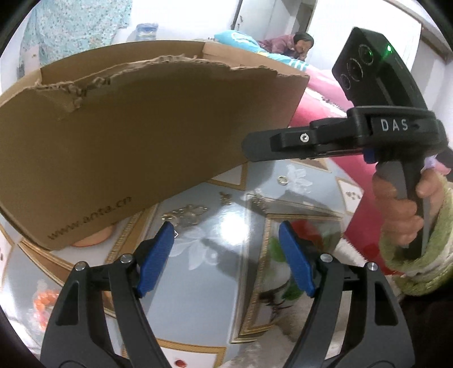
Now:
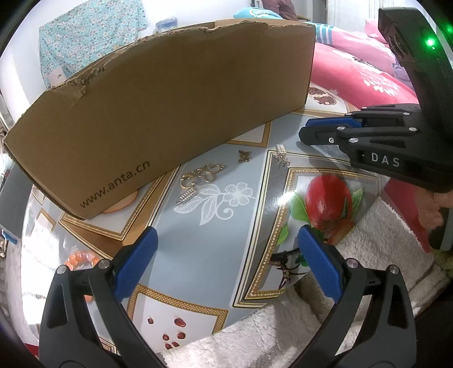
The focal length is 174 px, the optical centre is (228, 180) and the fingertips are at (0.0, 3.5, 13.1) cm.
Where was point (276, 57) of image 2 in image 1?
[273, 105]
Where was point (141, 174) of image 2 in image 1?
[120, 210]
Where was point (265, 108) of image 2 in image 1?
[249, 150]
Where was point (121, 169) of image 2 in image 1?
[101, 202]
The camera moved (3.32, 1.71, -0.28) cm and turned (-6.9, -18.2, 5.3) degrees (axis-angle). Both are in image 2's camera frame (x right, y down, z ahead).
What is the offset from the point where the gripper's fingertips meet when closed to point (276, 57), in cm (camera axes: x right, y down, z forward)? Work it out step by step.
In image 1: (273, 105)
Lens distortion: too large to triangulate
Estimated depth: about 12.4 cm
Right of the camera: about 4.4 cm
Down from the camera: about -11.1 cm
From the fingertips = (right, down, depth) - fingertips = (4.4, -11.1, 12.4) - (0.0, 3.5, 13.1) = (4.4, -14.6, -0.7) cm
Would the fingertips close on that exact spot? no
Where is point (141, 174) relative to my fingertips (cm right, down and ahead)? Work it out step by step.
In image 1: (120, 210)
Lens distortion: too large to triangulate
Estimated depth: about 13.4 cm
Right of the camera: about -7.3 cm
Down from the camera: about -0.5 cm
From the fingertips = (right, down, depth) - fingertips = (-7.3, -0.5, 13.4) - (0.0, 3.5, 13.1) = (-7.3, -4.0, 0.3) cm
Would the fingertips close on that exact spot? no
